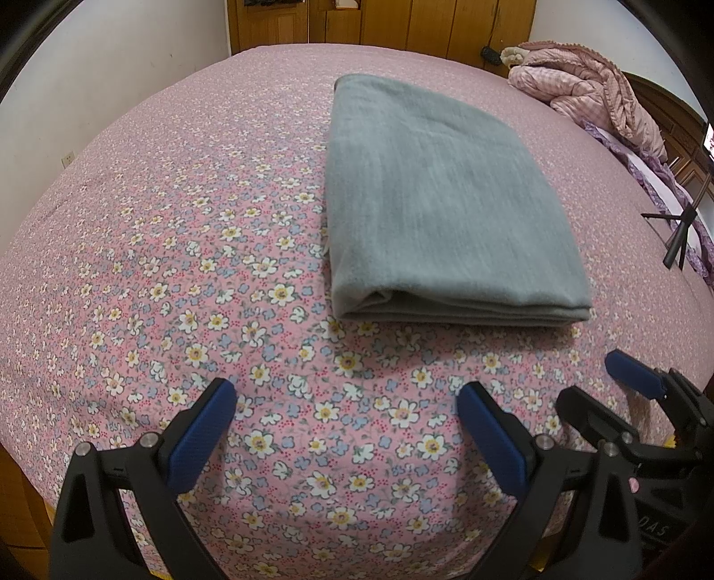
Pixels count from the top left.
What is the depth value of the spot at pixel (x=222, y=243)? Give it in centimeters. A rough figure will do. 13 cm
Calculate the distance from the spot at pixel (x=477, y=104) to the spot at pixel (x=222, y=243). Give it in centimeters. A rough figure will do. 42 cm
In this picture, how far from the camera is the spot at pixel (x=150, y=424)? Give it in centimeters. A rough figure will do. 8 cm
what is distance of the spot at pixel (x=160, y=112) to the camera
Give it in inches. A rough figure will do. 10 in
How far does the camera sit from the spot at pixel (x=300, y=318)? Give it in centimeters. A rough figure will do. 11 cm
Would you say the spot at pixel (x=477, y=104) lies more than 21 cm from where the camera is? yes
